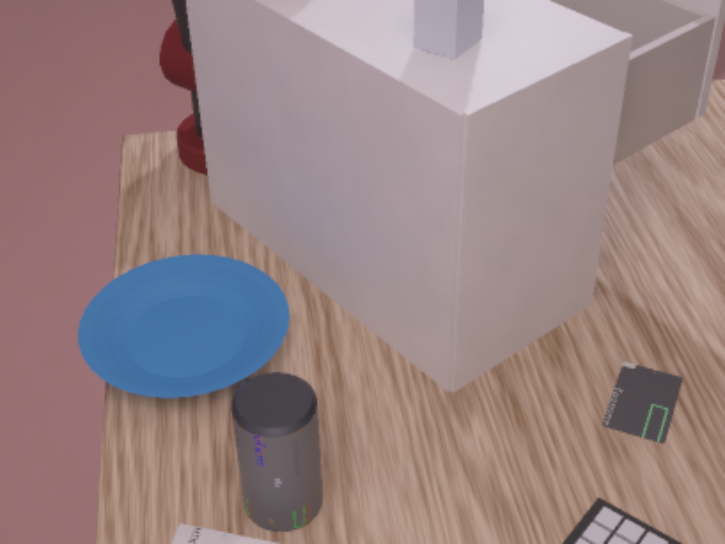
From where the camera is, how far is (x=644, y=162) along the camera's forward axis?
4.174ft

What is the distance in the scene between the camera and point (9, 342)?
7.126 feet

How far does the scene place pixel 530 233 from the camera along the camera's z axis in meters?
0.942

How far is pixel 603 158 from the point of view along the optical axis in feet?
3.147

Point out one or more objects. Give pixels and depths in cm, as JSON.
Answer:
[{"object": "plate", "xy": [183, 326], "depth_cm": 105.8}, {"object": "card", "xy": [642, 403], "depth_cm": 97.8}, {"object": "block", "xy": [449, 9], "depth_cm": 84.2}]

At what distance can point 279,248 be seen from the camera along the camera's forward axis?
1139 mm

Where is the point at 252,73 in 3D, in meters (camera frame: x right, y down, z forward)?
(-0.106, -0.190, 1.023)

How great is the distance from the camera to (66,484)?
1.890m

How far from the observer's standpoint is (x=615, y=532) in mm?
856

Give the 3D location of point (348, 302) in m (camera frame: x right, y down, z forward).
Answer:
(-0.015, 0.030, 1.068)

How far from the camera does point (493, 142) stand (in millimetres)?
841

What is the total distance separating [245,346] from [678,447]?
400mm
